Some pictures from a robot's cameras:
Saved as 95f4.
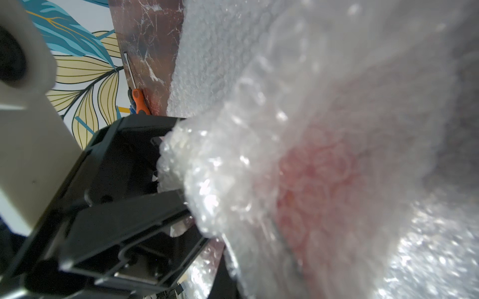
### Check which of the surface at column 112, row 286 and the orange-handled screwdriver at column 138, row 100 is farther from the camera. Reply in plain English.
The orange-handled screwdriver at column 138, row 100 is farther.

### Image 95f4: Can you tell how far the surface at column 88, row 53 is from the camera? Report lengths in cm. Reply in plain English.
The camera is 47.6 cm from the surface at column 88, row 53.

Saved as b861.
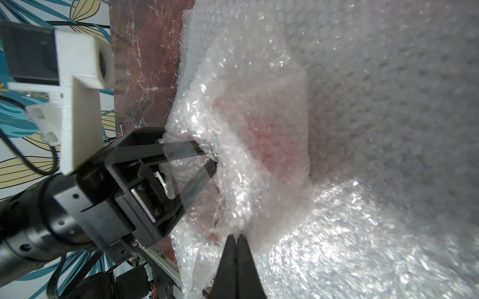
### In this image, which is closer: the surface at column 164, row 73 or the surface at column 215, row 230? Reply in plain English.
The surface at column 215, row 230, it seems.

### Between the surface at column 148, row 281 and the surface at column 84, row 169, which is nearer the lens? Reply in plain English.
The nearer one is the surface at column 84, row 169.

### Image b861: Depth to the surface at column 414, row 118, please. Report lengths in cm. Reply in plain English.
Looks like 10.8 cm.

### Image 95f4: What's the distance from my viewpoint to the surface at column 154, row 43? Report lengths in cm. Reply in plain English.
28.9 cm, roughly.

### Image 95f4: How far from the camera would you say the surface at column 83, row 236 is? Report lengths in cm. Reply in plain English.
It's about 6.6 cm away.

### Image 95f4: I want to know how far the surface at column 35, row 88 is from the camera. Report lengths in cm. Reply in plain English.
6.4 cm.

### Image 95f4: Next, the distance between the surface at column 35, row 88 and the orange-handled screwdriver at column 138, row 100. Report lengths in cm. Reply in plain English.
37.9 cm

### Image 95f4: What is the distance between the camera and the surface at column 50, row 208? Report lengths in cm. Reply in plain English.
It's roughly 8.4 cm from the lens.

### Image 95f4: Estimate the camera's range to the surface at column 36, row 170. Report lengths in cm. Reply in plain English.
Depth: 7.8 cm.

